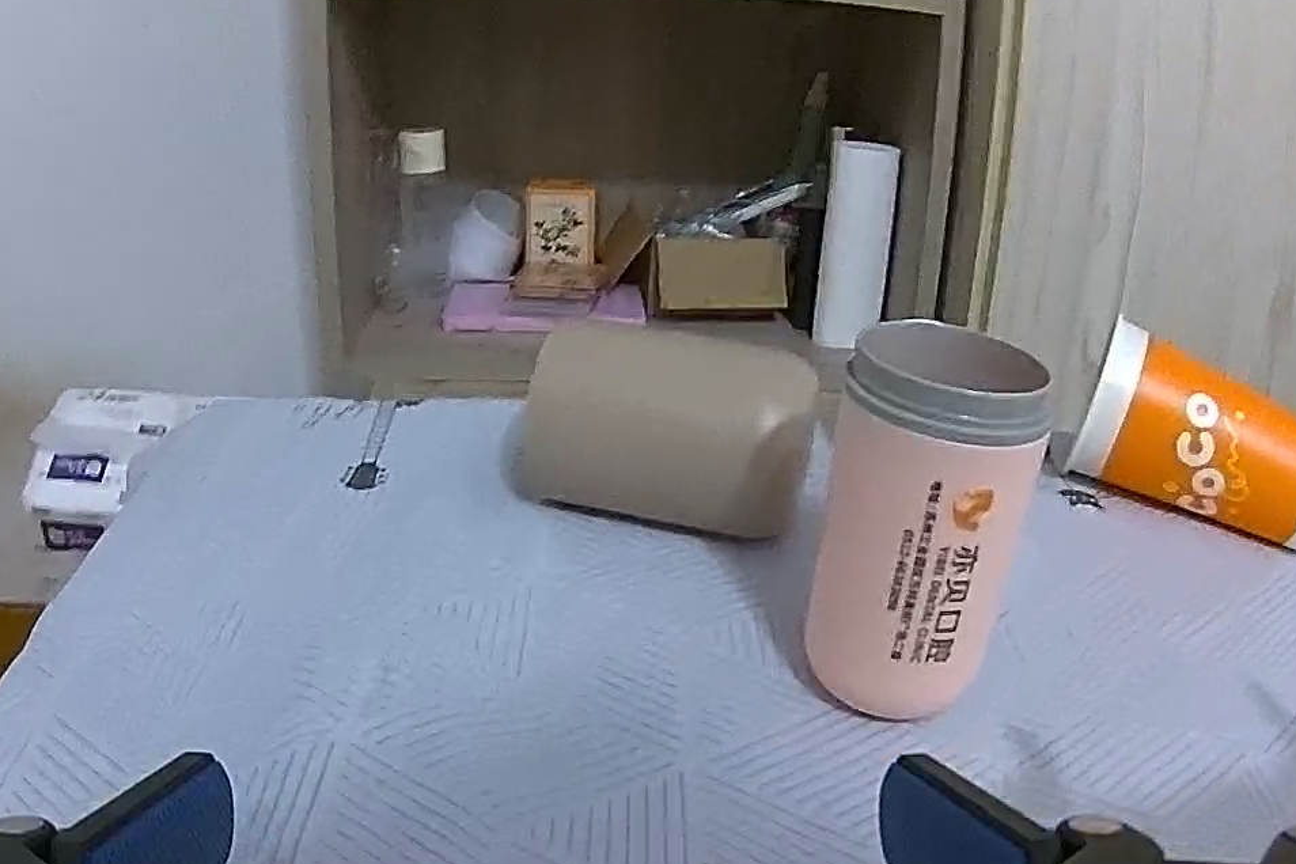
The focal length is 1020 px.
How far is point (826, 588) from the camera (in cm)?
30.2
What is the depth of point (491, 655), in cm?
33.7
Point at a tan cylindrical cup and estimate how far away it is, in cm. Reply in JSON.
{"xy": [670, 450], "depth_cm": 38.0}
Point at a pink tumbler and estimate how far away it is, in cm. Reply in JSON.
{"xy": [928, 525], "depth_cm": 26.2}
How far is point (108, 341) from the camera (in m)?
1.164
